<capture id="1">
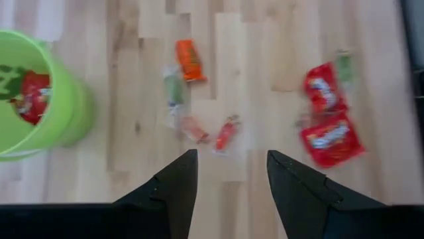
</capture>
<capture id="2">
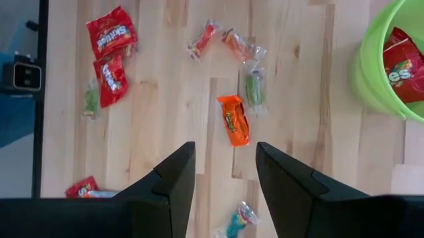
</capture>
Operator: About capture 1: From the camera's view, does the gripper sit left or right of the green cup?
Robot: right
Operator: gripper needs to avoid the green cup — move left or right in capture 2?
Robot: left
